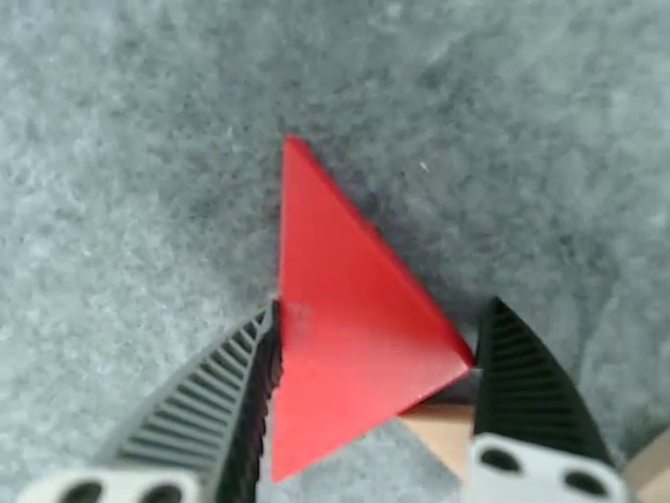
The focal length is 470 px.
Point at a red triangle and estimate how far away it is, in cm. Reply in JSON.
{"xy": [371, 346], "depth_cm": 12.3}
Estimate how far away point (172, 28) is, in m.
0.109
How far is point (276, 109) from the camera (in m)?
0.111
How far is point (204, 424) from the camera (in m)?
0.086
